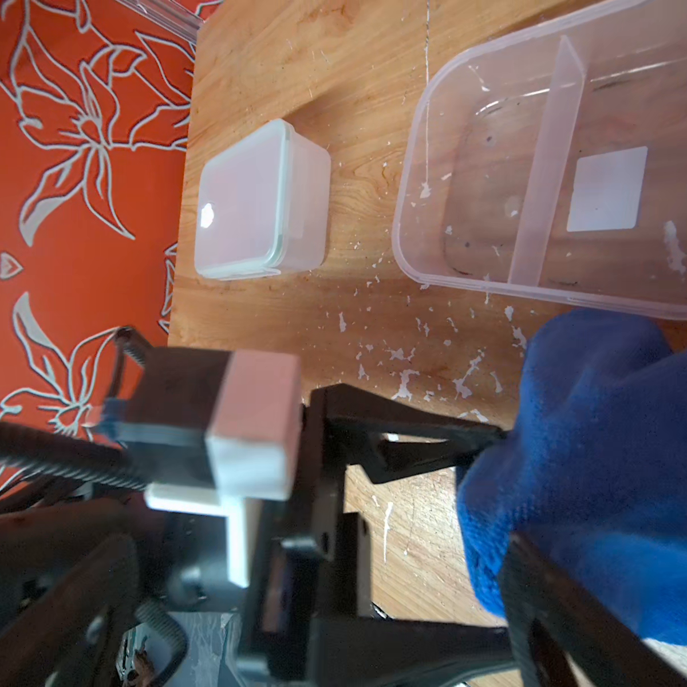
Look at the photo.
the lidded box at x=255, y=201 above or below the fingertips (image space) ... above
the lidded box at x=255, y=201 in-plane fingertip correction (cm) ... left by 6.7, up by 2.5
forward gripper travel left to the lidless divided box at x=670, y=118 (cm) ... 18.1
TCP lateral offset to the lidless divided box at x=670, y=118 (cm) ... right by 19.5
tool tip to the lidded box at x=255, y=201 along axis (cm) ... 35.2
